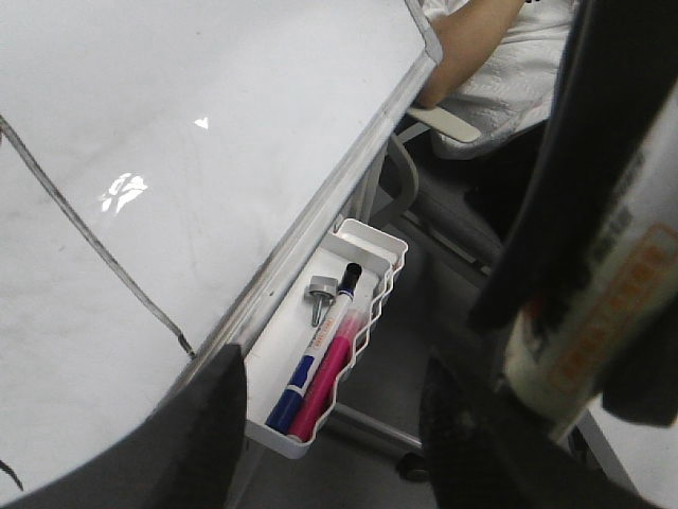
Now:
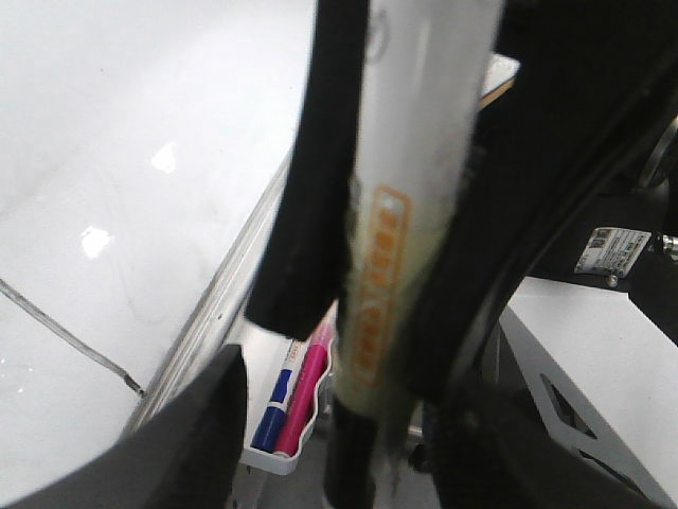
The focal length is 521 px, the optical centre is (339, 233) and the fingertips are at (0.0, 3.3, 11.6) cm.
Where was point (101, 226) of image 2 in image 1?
[177, 186]
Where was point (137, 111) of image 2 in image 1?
[224, 81]
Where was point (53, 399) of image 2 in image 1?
[113, 346]
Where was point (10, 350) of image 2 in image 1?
[79, 291]
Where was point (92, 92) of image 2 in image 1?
[187, 54]
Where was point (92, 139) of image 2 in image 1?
[181, 100]
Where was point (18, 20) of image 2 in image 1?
out of view
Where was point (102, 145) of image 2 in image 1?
[189, 108]
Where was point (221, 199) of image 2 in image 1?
[287, 180]
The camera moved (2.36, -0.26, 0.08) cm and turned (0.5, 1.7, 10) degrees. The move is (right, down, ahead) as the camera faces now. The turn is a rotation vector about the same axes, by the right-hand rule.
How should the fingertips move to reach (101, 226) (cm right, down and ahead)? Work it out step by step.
Match in image 1: (177, 186)
Lens distortion: small
Corrected for the turn = (177, 186) rotated by (-0.5, -1.7, -10) degrees = (155, 221)
Parallax in x = 155 − 101 = 54 px
Pixels from centre = 155 − 339 = -184 px
Depth = (focal length × move right − pixels from centre × move ahead) / parallax = (521 × 2.36 − (-184) × 0.08) / 54 = (1229.56 − (-14.72)) / 54 = 1244.28 / 54 = 23.0 cm
Right of the camera = (x − centre x) × depth / focal length = (101 − 339) × 23.0 / 521 = -10.5 cm
Down from the camera = (y − centre y) × depth / focal length = (226 − 233) × 23.0 / 521 = -0.3 cm
From the fingertips = (right, down, depth) − fingertips = (-10.5, -0.3, 23.0) − (0.0, 3.3, 11.6) = (-10.5, -3.6, 11.4) cm
Between the fingers? no
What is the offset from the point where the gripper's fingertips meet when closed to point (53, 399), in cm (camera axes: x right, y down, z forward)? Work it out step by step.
Match in image 1: (113, 346)
Lens distortion: small
Corrected for the turn = (113, 346) rotated by (-0.5, -1.7, -10) degrees = (118, 392)
Parallax in x = 118 − 53 = 65 px
Pixels from centre = 118 − 339 = -221 px
Depth = (focal length × move right − pixels from centre × move ahead) / parallax = (521 × 2.36 − (-221) × 0.08) / 65 = (1229.56 − (-17.68)) / 65 = 1247.24 / 65 = 19.2 cm
Right of the camera ≈ -10.4 cm
Down from the camera ≈ 6.0 cm
From the fingertips = (right, down, depth) − fingertips = (-10.4, 6.0, 19.2) − (0.0, 3.3, 11.6) = (-10.4, 2.7, 7.6) cm
Between the fingers? no
